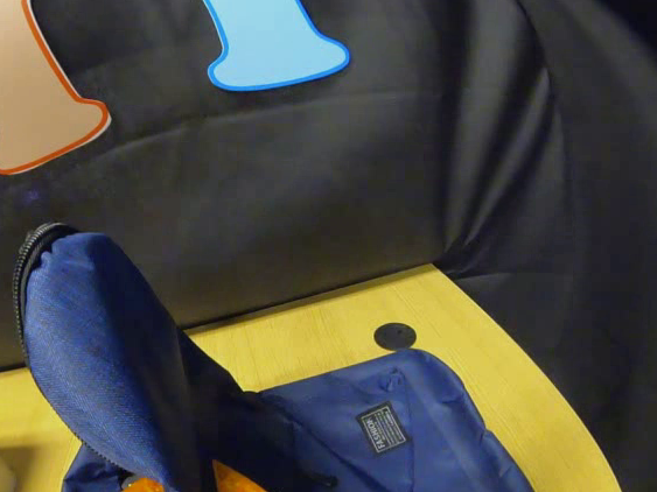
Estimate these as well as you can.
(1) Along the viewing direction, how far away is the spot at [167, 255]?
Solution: Estimated at 41.9 cm.
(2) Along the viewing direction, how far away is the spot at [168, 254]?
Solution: Estimated at 41.9 cm.
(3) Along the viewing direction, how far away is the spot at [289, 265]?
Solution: Estimated at 49.3 cm.
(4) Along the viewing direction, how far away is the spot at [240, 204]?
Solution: Estimated at 42.7 cm.
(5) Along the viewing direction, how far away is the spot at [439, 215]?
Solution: Estimated at 54.6 cm.
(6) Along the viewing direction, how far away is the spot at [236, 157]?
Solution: Estimated at 40.0 cm.
